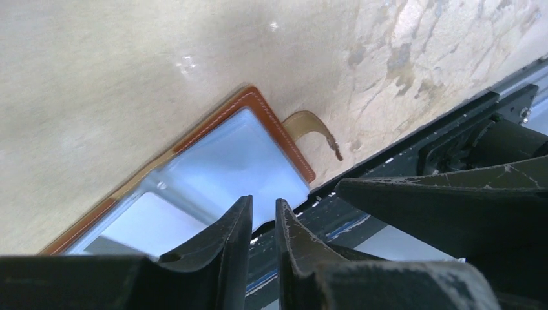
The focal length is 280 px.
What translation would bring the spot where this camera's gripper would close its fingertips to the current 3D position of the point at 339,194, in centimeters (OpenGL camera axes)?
(4.1, 0.4, -0.3)

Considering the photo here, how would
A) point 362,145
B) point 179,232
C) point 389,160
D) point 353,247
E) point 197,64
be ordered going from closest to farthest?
point 197,64, point 179,232, point 362,145, point 389,160, point 353,247

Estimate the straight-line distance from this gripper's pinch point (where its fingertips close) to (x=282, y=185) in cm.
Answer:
5.4

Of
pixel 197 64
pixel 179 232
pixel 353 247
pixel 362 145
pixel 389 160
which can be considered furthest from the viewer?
pixel 353 247

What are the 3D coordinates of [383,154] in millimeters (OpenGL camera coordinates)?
(104, 3, -274)

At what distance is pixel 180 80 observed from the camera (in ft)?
0.459

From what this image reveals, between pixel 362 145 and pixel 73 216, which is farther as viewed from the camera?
pixel 362 145

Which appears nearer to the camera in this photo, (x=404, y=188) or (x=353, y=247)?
(x=404, y=188)

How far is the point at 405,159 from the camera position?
0.291 metres

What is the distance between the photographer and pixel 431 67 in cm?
23.7

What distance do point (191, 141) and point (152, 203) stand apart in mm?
43

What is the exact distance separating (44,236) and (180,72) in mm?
114

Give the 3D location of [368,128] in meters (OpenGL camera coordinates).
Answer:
(0.077, 0.025, -0.237)

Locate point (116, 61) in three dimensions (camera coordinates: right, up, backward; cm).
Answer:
(-7.2, 4.3, -12.2)

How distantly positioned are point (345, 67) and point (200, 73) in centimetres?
10.0

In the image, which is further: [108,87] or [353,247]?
[353,247]

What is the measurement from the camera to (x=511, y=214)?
10.6cm

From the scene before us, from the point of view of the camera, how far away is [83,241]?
14.9cm

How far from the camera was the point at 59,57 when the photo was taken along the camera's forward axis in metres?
0.111

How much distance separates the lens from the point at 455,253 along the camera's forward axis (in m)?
0.140

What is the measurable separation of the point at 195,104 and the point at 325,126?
0.326 ft

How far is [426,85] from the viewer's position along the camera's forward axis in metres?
0.247

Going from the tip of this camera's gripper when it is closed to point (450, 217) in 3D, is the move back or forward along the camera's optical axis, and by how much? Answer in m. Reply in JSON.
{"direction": "back", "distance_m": 0.025}

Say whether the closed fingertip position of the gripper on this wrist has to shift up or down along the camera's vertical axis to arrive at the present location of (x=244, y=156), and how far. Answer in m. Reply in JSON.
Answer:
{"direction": "up", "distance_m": 0.025}

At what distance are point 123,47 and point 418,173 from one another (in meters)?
0.310

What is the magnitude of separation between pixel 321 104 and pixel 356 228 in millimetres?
169

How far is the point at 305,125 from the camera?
0.647ft
